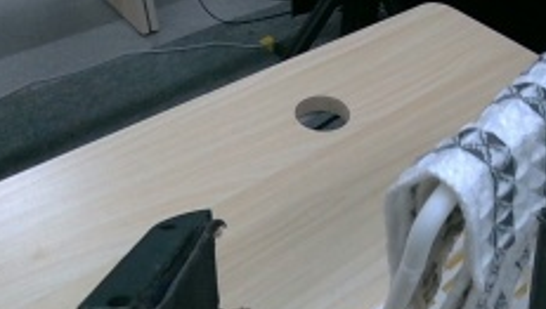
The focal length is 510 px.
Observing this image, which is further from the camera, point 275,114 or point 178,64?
point 178,64

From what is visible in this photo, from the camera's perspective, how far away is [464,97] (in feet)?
1.57

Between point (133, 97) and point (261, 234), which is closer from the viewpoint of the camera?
point (261, 234)

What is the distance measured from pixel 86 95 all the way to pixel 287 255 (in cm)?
129.5

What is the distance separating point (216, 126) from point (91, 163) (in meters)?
0.10

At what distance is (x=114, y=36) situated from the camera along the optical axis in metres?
1.73

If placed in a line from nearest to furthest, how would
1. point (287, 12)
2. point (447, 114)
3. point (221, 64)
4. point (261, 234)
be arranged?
point (261, 234), point (447, 114), point (221, 64), point (287, 12)

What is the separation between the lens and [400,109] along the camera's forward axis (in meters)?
0.47

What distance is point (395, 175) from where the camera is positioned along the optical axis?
40.8 centimetres

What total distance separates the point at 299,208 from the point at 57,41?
1.54 meters

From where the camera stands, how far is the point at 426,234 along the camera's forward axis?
14.3 cm

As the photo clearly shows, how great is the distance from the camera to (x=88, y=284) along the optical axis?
34.4cm

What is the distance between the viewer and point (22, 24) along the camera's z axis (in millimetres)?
1781

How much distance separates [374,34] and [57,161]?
336 millimetres

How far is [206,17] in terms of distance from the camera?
1814 mm

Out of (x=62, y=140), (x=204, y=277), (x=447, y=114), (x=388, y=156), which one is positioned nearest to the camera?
(x=204, y=277)

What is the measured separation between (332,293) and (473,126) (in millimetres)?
206

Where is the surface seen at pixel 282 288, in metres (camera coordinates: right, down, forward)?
(0.007, 0.089, 0.335)

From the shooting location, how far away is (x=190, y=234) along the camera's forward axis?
91 millimetres

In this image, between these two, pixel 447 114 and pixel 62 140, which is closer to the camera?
pixel 447 114

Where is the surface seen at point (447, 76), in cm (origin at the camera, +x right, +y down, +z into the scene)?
(17.4, -7.7, 50.1)

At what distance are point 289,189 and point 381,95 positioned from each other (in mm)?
149

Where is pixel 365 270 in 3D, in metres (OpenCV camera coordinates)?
(0.064, 0.080, 0.343)
